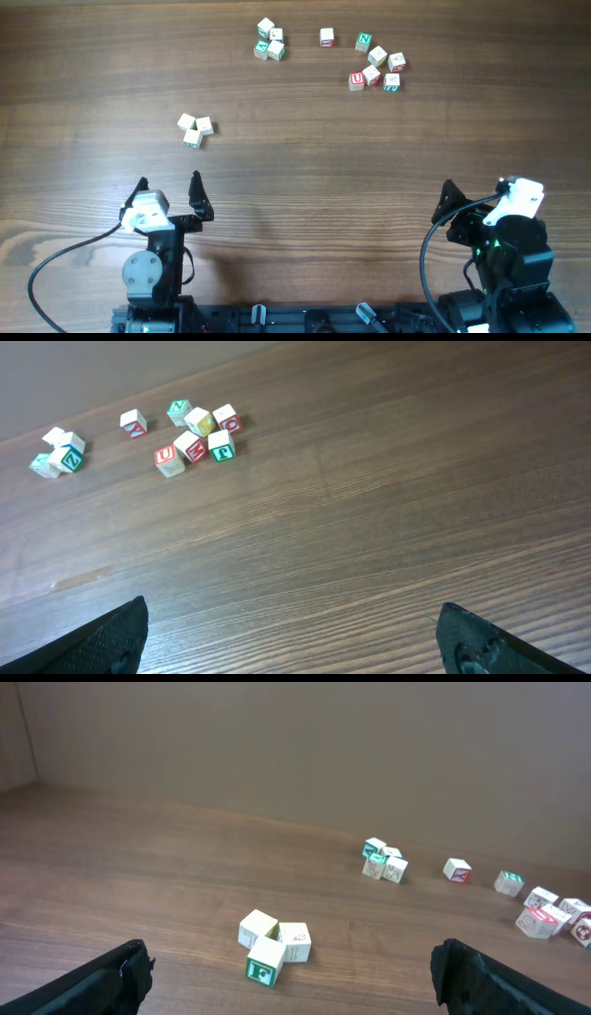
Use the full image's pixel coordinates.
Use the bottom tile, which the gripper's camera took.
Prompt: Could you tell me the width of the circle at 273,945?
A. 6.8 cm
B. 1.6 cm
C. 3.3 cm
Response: C.

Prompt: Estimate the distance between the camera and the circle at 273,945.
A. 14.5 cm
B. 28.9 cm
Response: B.

